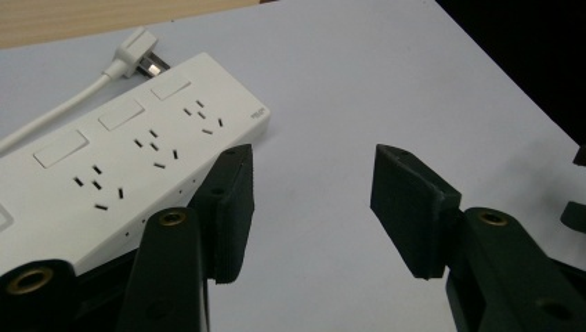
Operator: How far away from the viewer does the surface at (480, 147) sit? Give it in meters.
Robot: Measured from the camera, the surface at (480, 147) is 0.343 meters away.
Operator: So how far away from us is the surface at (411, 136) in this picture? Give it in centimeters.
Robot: In this image, the depth of the surface at (411, 136) is roughly 31.9 centimeters.
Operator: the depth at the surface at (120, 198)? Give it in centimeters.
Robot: Seen from the camera, the surface at (120, 198) lies at a depth of 19.4 centimeters.
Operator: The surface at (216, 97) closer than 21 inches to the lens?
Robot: yes
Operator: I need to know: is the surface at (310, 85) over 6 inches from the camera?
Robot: yes
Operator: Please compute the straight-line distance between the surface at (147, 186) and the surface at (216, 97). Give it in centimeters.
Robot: A straight line from the surface at (147, 186) to the surface at (216, 97) would be 9.1 centimeters long.
